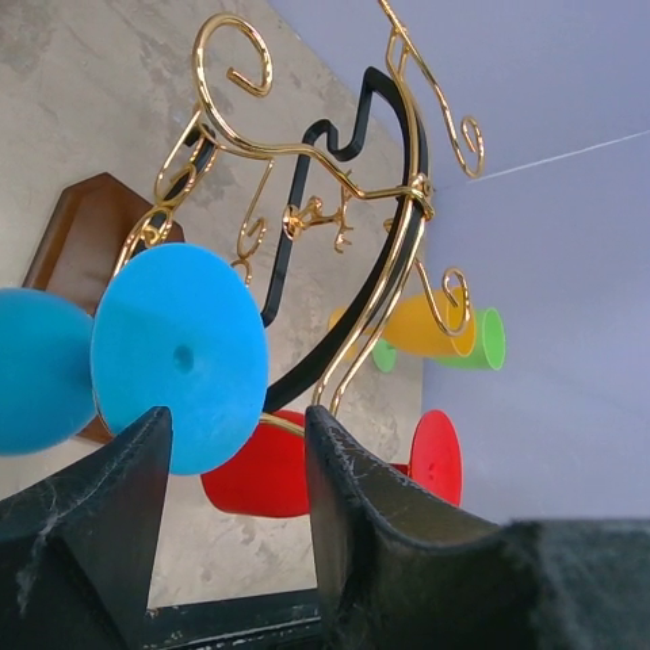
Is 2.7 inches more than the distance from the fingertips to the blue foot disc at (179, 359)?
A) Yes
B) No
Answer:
A
